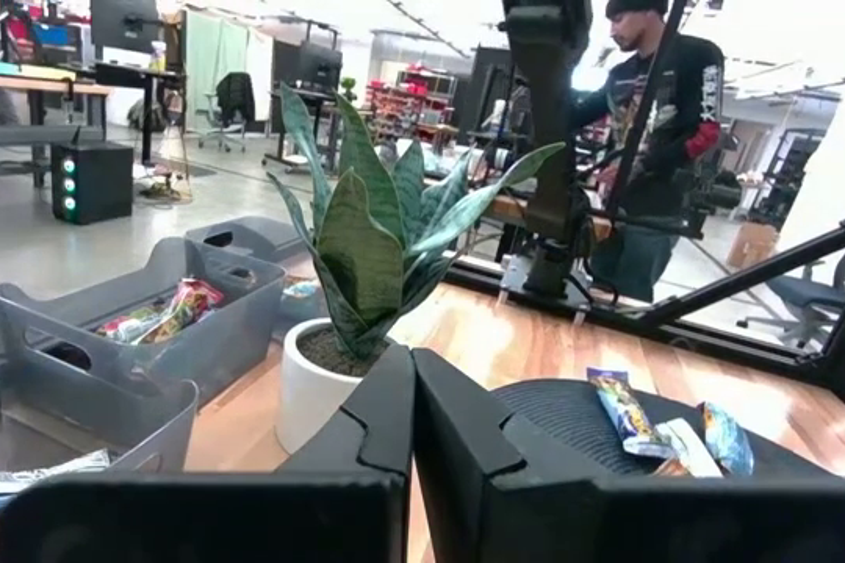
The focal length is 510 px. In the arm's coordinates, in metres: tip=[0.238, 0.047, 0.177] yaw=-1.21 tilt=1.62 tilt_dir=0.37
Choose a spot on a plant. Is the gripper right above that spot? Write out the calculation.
Plant: at (368, 266)
Spot straight below the gripper: below the picture
Error right in the picture: about -0.006 m
Error up in the picture: about 0.208 m
Picture right, in the arm's axes = (cos(yaw), sin(yaw)) = (cos(-1.21), sin(-1.21)) = (0.353, -0.936)
Picture up, in the arm's axes = (-sin(yaw), cos(yaw)) = (0.936, 0.353)
Move = error right * picture right + error up * picture up = -0.006 * (0.353, -0.936) + 0.208 * (0.936, 0.353) = (0.193, 0.079) m
New position = tip + move = (0.238, 0.047) + (0.193, 0.079) = (0.431, 0.126) m
Length of the move = sqrt(0.193^2 + 0.079^2) = 0.209 m
Lined up (within 0.02 m)? 0.209 >= 0.02, so no
